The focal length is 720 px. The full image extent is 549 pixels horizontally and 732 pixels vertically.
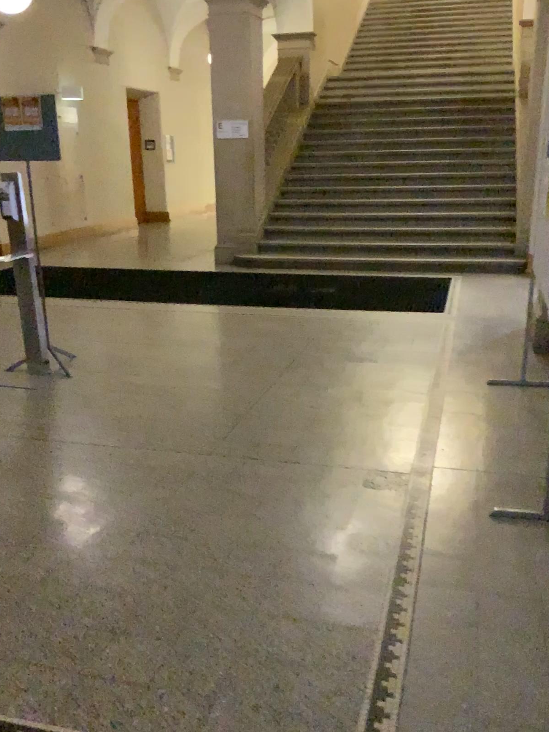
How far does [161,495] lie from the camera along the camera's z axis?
3199 millimetres

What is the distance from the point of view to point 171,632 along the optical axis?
2.27 m

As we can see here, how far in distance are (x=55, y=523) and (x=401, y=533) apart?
140cm

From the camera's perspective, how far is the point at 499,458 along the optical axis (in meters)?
3.50

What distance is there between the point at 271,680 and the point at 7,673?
772 mm

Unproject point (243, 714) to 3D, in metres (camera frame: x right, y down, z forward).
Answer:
(-0.08, 0.93, 1.92)

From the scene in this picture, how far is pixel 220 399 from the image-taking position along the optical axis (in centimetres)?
439

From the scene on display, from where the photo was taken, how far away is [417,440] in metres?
3.72

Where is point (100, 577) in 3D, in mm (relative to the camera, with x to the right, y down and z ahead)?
(-623, 758, 2565)

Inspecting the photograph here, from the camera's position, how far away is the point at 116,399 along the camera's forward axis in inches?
174

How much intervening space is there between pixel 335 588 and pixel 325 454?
3.75 feet

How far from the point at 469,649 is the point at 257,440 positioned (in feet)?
5.92

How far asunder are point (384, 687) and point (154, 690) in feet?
2.12

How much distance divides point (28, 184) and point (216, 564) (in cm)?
325

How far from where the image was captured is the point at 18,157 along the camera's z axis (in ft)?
15.7

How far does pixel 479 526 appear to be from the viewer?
9.41 feet

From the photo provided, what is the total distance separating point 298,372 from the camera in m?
4.87

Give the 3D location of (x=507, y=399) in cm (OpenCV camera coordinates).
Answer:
(138, 20, 430)
